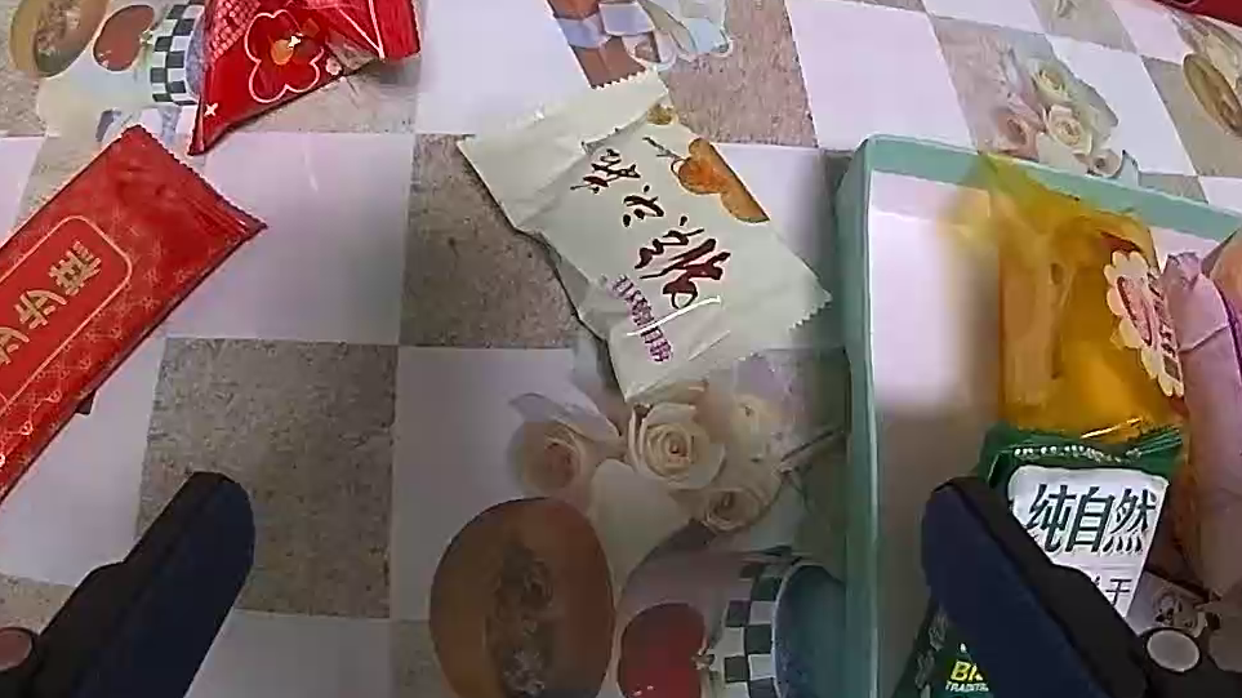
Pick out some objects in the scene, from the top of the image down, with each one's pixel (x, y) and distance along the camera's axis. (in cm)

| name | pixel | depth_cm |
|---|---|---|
| white snack package | [659, 248] | 19.1 |
| yellow snack package | [1090, 349] | 15.9 |

